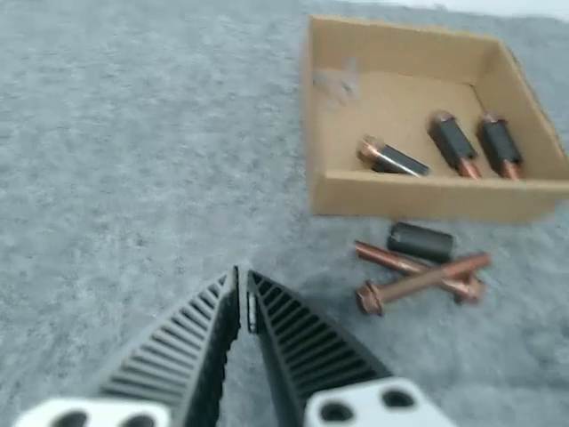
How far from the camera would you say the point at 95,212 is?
0.217 metres

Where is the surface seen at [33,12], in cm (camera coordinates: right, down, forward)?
(-18.6, -15.4, 29.7)

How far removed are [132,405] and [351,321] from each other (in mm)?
141

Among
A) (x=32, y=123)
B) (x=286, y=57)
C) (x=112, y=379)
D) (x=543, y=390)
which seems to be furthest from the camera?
(x=286, y=57)

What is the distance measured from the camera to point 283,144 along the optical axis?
0.823 feet

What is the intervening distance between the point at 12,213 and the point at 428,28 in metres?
0.295

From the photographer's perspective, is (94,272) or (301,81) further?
(301,81)

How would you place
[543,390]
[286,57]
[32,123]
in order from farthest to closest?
[286,57], [32,123], [543,390]

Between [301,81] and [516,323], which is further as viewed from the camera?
[301,81]

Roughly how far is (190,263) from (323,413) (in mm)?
144

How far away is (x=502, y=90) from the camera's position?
29.3 cm

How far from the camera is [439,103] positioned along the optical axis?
313 millimetres

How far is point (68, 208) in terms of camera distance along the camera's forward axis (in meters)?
0.217

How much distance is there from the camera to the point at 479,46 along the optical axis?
30.0 centimetres

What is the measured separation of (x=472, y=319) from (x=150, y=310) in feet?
0.517

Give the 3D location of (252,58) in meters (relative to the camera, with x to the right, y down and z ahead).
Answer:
(-0.023, -0.118, 0.293)

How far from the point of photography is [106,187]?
0.225 m

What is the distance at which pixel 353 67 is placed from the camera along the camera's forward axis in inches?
12.54

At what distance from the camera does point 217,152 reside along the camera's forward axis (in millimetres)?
243

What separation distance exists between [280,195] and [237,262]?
1.91 inches

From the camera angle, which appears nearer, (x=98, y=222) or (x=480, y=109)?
(x=98, y=222)

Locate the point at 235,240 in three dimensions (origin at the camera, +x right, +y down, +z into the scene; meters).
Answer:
(-0.026, 0.011, 0.214)

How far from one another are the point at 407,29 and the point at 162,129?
189 millimetres
